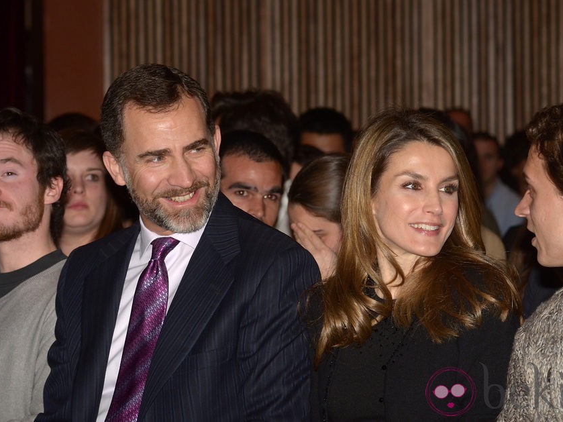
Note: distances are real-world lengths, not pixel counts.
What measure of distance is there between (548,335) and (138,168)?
122 cm

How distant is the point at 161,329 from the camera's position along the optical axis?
212 cm

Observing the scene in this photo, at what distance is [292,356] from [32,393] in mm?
884

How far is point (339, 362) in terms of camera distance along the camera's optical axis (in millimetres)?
2178

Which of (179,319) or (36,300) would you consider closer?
(179,319)

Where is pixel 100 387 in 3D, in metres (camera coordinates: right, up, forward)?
(-0.50, -0.49, 2.18)

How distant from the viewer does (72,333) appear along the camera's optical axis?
7.65 feet

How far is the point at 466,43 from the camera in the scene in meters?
6.82

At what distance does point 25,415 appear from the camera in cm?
242

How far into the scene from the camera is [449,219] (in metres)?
2.21

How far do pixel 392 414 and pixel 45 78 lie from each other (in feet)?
18.0

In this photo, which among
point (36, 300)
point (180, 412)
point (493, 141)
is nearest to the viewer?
point (180, 412)

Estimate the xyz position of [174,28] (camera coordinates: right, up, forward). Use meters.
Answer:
(-0.96, 1.63, 7.04)

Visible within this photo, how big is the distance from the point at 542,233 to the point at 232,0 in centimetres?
538

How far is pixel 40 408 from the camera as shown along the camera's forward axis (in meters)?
2.39

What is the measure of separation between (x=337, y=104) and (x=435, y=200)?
4.91 metres

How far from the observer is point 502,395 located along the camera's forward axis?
2.16m

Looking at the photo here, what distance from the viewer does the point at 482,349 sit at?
6.90 feet

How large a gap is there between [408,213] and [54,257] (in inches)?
49.2

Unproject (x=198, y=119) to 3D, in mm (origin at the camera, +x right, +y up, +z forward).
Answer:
(-239, 264, 2283)

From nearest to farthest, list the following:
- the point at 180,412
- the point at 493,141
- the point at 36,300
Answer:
the point at 180,412
the point at 36,300
the point at 493,141

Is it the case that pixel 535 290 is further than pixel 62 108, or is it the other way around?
pixel 62 108

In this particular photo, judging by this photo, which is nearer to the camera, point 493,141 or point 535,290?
point 535,290
